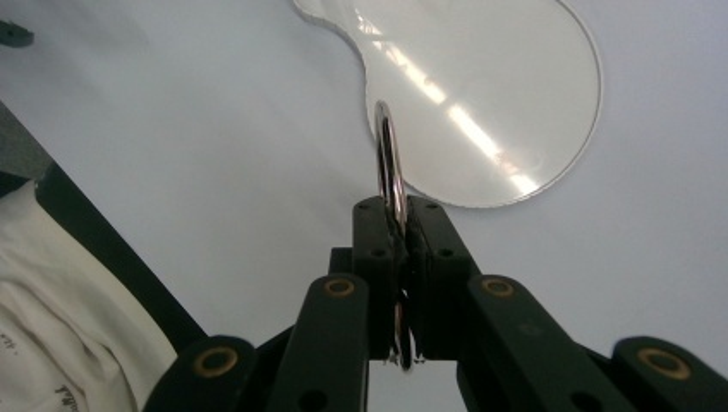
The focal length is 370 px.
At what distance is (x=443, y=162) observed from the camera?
28.0 centimetres

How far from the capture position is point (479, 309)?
6.6 cm

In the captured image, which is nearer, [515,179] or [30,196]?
[515,179]

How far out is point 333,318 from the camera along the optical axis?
2.46 inches

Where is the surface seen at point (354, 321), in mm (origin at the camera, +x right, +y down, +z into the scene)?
(-1, 19, 62)

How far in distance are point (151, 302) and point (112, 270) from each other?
0.184ft

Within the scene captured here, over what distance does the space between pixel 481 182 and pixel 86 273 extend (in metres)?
0.413

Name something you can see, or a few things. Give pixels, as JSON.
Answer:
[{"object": "thin metal ring", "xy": [388, 158]}]

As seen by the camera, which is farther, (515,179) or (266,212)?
(266,212)

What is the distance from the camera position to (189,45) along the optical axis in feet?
1.007

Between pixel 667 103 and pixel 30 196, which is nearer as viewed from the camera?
pixel 667 103

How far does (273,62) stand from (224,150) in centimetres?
8.3

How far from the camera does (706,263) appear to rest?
27.5 centimetres

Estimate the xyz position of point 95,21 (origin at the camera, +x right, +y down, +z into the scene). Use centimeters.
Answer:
(-22.8, -15.6, 31.5)

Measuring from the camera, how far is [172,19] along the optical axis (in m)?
0.307

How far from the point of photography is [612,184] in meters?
0.278

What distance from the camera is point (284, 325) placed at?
31.5 centimetres

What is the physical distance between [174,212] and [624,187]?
0.360 metres
